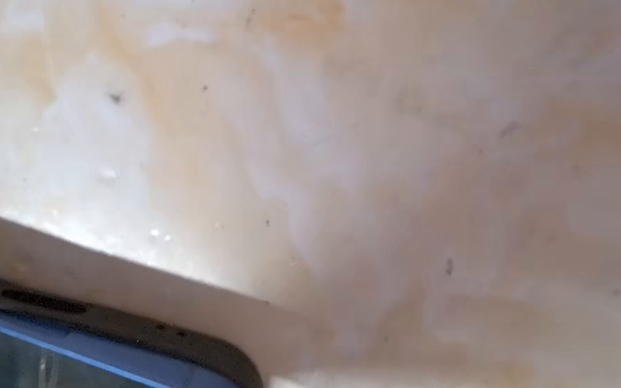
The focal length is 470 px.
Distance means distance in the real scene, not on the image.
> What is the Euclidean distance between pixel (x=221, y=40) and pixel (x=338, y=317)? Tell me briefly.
roughly 5.7 centimeters
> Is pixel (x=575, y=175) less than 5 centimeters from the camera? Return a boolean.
False
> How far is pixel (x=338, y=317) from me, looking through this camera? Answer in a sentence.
Its depth is about 10.0 centimeters.
